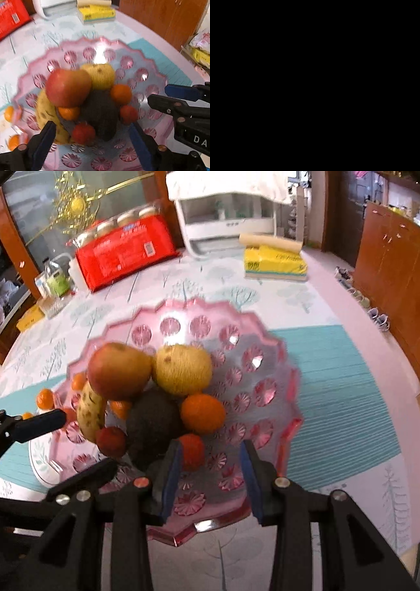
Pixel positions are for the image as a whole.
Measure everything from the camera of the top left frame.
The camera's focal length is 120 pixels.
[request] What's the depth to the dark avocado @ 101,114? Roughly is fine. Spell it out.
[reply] Eighteen centimetres.
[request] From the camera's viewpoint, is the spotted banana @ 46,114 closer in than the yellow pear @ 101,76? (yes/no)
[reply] Yes.
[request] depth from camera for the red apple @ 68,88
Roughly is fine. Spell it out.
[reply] Fifteen centimetres.
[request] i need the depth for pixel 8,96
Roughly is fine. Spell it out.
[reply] Twenty-three centimetres.
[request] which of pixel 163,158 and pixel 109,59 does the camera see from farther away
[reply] Pixel 109,59.
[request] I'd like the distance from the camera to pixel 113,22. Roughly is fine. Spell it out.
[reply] Forty-five centimetres.
